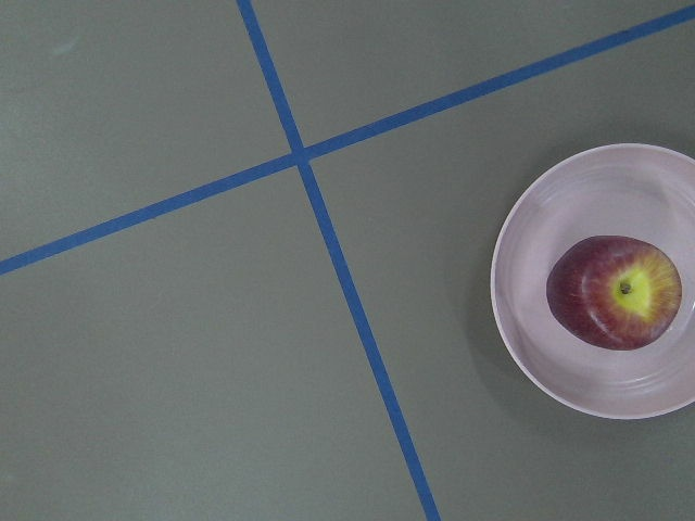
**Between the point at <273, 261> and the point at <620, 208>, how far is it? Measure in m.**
0.268

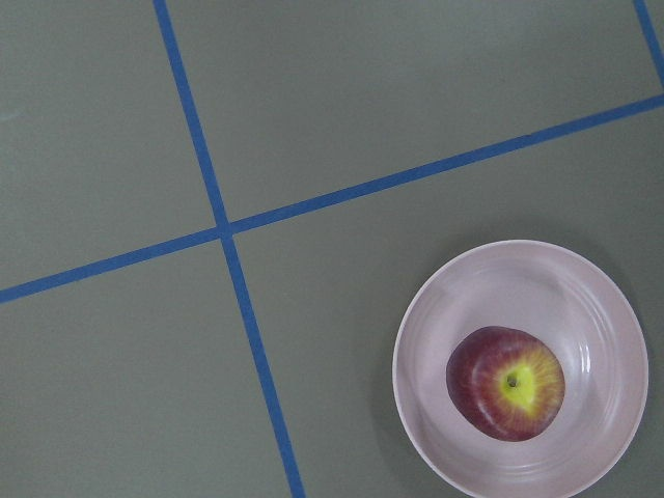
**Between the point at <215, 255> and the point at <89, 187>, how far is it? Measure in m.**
0.118

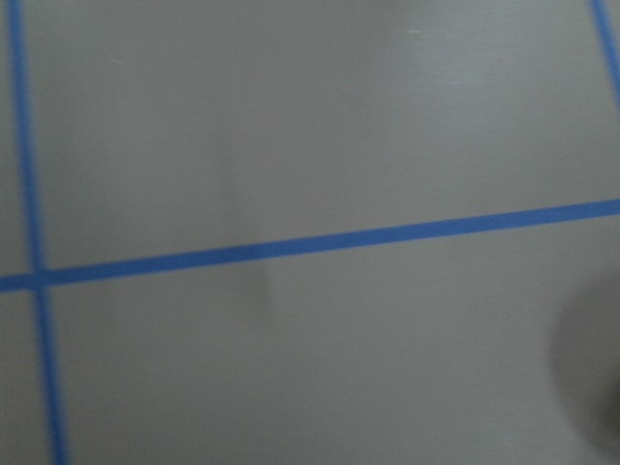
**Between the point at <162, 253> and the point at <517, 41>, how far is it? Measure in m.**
0.281

